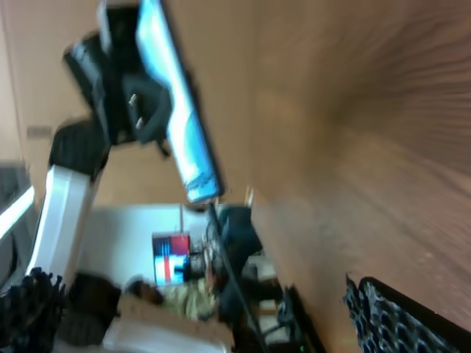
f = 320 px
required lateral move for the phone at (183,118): Left
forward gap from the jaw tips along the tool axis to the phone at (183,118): 6 inches
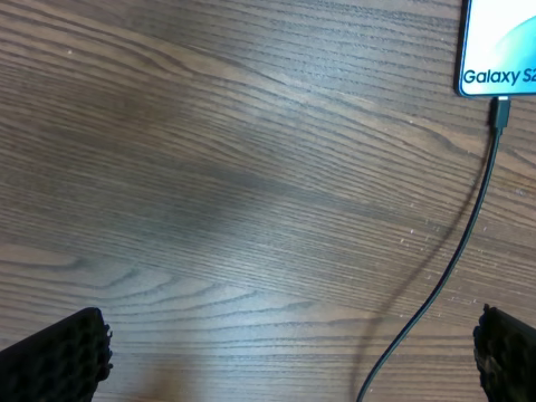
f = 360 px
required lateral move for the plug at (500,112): Right
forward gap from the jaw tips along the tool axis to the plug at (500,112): 8 inches
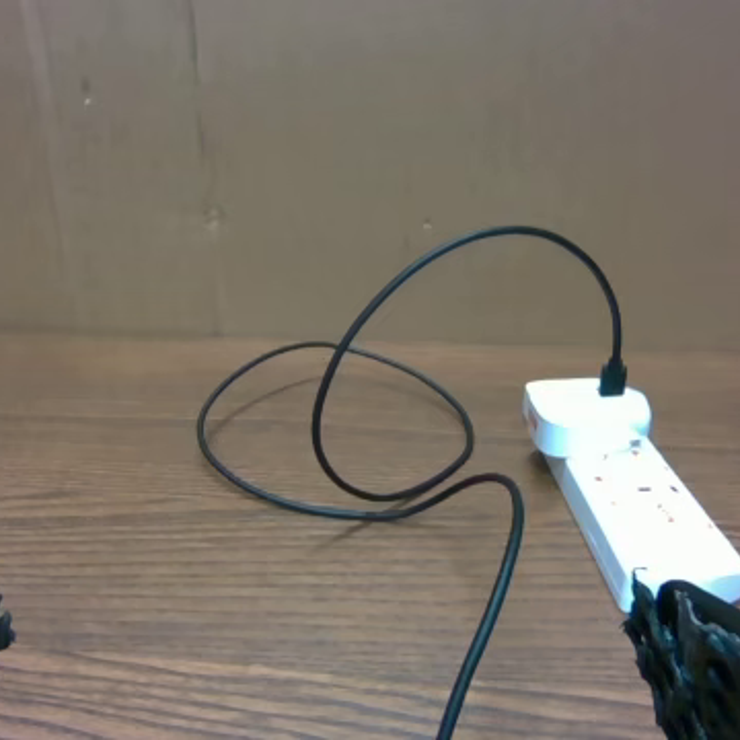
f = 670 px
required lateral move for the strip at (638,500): Right
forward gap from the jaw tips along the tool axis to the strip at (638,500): 9 inches
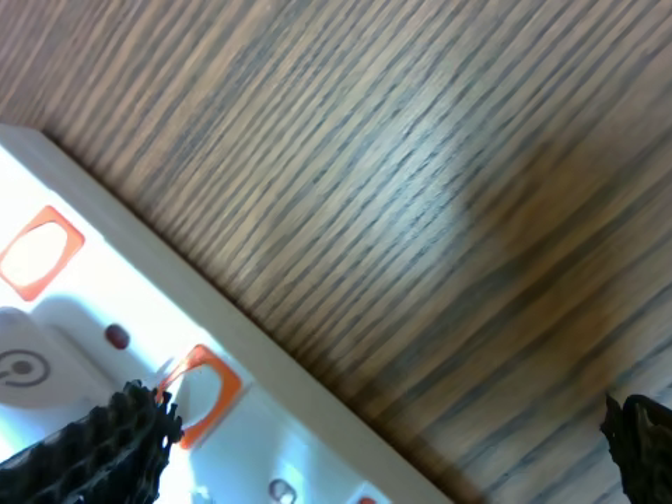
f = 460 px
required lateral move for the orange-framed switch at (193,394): Left
